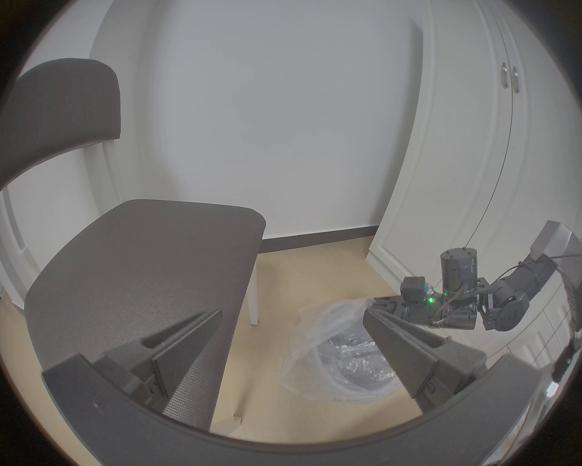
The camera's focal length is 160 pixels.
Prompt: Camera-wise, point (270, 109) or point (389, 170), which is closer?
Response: point (270, 109)

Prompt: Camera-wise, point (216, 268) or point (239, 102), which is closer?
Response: point (216, 268)

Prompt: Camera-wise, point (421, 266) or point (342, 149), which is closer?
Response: point (421, 266)

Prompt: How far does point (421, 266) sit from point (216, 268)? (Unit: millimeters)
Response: 761

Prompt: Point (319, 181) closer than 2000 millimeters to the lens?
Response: Yes

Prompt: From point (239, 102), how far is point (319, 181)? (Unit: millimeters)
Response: 476

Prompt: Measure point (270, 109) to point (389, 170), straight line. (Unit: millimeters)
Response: 782

